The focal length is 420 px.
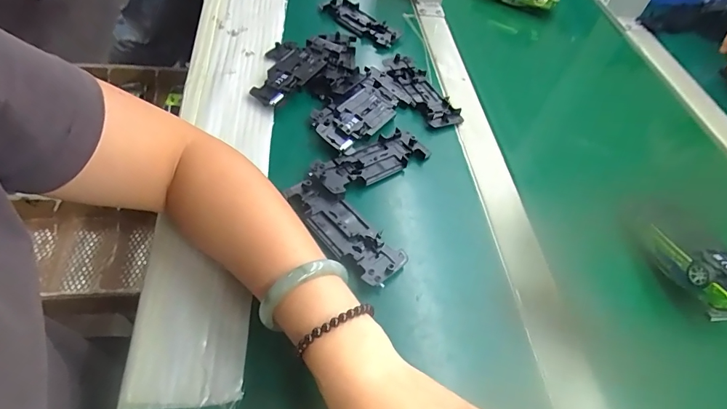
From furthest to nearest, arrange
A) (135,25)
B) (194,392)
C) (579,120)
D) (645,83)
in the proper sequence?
(135,25)
(579,120)
(645,83)
(194,392)

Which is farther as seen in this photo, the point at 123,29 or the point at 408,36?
the point at 123,29

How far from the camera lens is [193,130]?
331mm

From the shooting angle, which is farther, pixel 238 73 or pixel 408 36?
pixel 408 36

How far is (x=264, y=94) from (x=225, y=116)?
1.89 inches

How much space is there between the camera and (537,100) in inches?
32.43

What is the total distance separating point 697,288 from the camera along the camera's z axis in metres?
0.347

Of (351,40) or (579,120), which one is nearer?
(351,40)

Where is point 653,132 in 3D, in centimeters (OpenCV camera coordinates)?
(44.9, -11.2, 64.5)

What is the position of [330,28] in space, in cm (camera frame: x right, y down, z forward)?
(-4.7, -25.0, 59.1)

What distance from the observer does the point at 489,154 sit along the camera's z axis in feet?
1.523

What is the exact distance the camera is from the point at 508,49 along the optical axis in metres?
0.747

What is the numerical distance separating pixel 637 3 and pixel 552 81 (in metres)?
0.172

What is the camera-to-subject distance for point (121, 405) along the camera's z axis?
10.75 inches

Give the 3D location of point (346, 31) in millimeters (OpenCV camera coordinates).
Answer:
(-23, -235, 567)

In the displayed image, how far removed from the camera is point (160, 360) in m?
0.293

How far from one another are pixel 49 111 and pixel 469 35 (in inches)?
27.23

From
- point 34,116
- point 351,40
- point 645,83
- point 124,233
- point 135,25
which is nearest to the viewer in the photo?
point 34,116

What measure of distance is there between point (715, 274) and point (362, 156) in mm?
320

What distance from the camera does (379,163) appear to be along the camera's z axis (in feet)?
1.379

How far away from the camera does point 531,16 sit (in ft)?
2.216

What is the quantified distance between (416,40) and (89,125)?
42.6cm

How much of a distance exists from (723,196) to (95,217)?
3.028 feet
